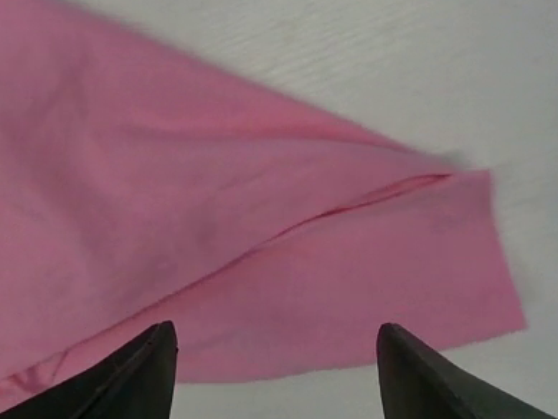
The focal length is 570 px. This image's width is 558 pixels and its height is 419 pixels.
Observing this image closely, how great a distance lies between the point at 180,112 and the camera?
256 millimetres

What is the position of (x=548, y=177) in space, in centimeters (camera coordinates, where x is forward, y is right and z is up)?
(25.6, 12.2, 1.4)

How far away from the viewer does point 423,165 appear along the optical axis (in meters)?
0.26

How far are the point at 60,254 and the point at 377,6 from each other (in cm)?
18.2

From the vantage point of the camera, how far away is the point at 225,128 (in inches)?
10.11

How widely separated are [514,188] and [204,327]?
15.9 centimetres

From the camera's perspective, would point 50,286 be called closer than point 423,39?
No

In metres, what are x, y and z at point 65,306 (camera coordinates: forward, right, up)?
(0.272, -0.104, -0.047)

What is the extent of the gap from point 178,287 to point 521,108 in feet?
0.58

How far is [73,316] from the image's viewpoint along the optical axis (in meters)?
0.27

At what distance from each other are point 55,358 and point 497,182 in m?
0.23

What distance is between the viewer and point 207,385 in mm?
277

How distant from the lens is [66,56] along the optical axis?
0.833ft

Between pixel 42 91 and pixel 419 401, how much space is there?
22.1 cm

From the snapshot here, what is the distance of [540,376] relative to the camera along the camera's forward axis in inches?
10.67

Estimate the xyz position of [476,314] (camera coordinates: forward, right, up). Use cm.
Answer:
(26.7, 9.5, -5.1)

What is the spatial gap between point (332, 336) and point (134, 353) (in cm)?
16.7

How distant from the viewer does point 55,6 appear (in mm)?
251

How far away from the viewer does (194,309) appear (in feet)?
0.89
